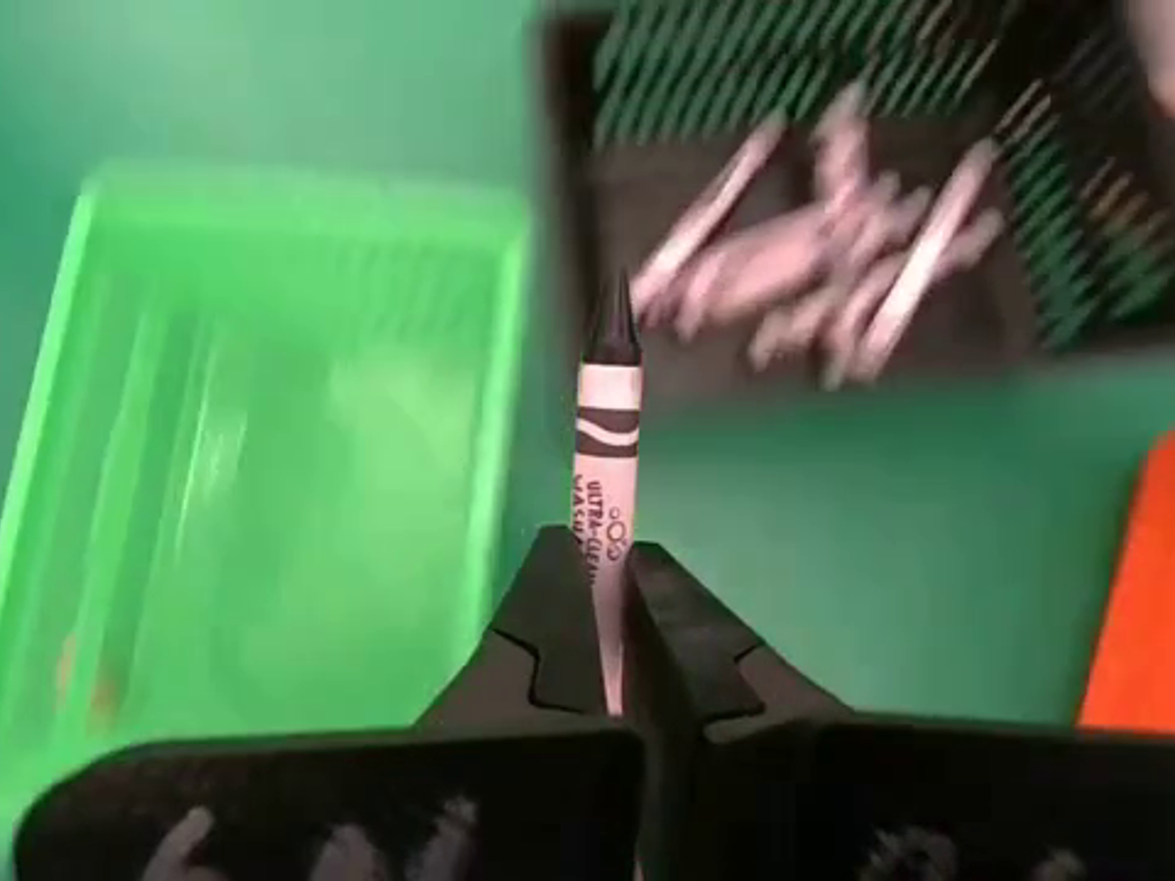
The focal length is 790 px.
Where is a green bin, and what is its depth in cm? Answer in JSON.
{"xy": [241, 586], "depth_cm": 22.8}
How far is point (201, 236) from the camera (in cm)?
20.2
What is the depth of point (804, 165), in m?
0.248
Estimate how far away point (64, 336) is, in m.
0.191
